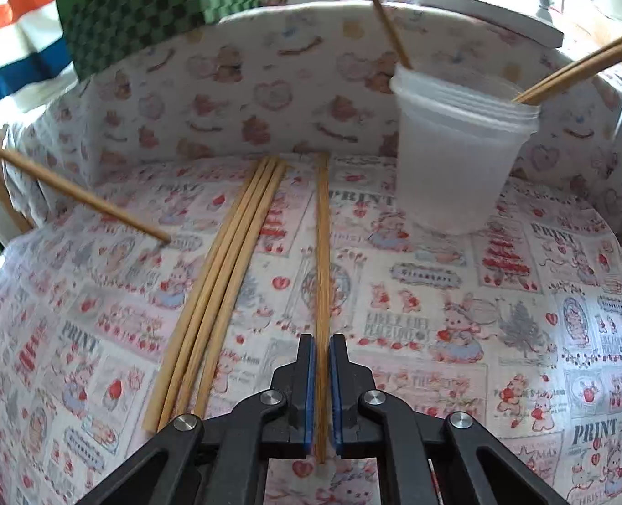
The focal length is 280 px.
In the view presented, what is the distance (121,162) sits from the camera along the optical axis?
29.4cm

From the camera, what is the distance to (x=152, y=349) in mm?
141

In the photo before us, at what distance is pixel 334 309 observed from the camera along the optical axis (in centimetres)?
15.1

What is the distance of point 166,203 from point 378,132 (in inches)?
8.03

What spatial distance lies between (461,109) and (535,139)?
156 mm

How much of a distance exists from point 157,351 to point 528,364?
21.5 centimetres

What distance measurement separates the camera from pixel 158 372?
0.421 ft

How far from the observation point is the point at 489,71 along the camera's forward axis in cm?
15.5

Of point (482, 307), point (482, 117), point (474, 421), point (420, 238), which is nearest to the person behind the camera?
point (474, 421)

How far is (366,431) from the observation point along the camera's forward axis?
63 mm

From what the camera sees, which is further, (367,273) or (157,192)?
(157,192)

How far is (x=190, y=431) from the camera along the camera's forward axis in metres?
0.057

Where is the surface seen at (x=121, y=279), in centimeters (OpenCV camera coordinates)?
(-14.7, 1.8, 17.9)

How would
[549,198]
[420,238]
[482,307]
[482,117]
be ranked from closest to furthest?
1. [482,117]
2. [482,307]
3. [420,238]
4. [549,198]

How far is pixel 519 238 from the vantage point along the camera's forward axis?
0.173 meters

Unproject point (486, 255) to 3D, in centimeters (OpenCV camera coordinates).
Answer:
(12.0, 0.1, 16.5)

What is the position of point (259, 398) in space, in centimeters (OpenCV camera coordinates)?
(-1.6, 4.3, 7.4)

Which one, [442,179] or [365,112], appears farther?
[365,112]

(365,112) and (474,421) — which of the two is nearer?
(474,421)

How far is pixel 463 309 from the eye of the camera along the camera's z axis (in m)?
0.142

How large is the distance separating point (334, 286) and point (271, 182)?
0.114 metres

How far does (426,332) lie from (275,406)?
0.317 feet

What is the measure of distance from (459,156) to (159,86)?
270 mm
